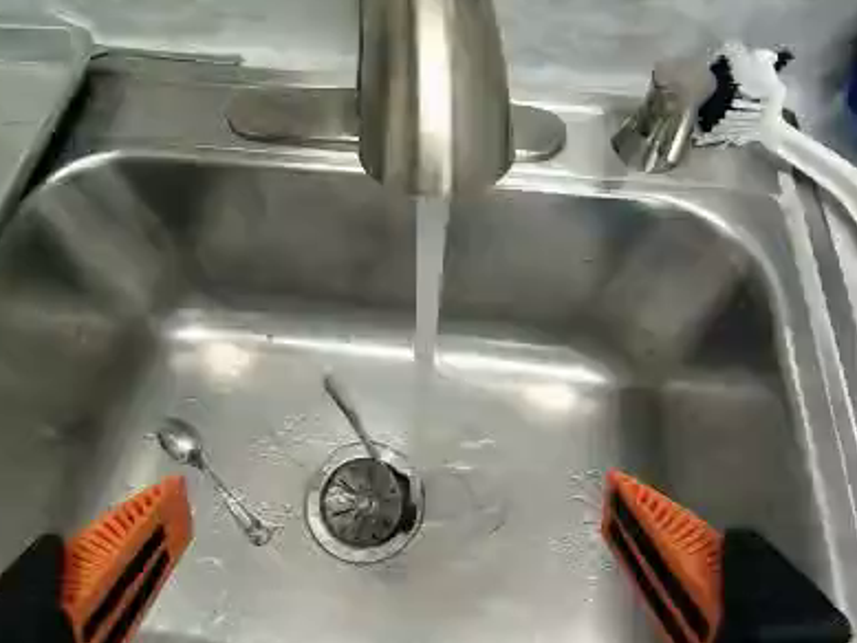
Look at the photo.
Can the hand, opened 20 cm, get around the drain at column 364, row 503? yes
What's the camera's distance to the faucet at column 432, row 122? about 16.1 cm
